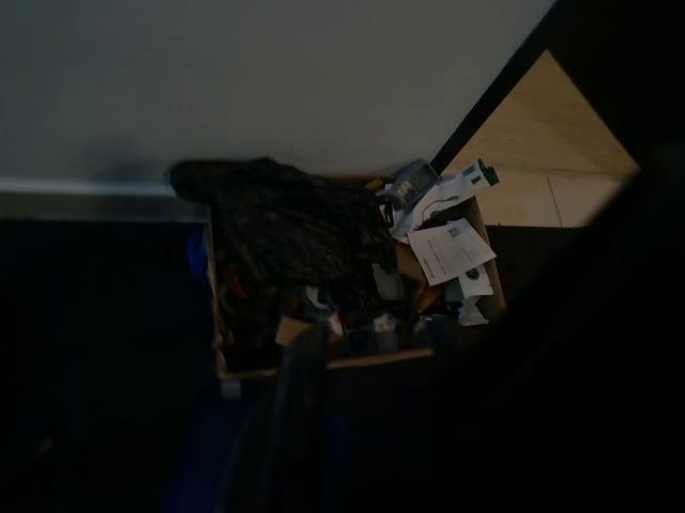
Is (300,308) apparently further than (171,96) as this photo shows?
Yes

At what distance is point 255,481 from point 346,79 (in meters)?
0.50

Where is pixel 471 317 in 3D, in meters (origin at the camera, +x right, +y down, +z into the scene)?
(0.201, 0.100, 0.663)

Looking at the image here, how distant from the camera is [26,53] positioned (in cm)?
43.1

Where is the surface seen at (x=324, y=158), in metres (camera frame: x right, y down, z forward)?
(-0.024, -0.141, 0.651)

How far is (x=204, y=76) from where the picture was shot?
0.48 metres

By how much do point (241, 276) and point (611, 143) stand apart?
1008 millimetres

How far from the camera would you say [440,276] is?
658 millimetres

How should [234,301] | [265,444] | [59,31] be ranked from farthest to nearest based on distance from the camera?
1. [234,301]
2. [59,31]
3. [265,444]

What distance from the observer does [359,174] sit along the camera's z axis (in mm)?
698

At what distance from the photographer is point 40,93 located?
1.569 ft

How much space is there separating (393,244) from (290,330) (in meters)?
0.20

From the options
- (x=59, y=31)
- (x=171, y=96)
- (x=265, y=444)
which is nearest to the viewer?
(x=265, y=444)

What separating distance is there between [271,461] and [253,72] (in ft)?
1.57

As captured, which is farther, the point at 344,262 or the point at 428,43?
the point at 344,262

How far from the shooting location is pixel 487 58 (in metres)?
0.49

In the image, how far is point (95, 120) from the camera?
20.67 inches

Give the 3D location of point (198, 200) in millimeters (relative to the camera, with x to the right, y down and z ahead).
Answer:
(-188, -69, 573)

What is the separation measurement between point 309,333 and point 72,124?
558 mm

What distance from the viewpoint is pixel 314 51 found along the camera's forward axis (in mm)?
463

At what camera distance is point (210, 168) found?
58.0 centimetres

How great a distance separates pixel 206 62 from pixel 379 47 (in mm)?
187

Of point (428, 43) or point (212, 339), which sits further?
point (212, 339)
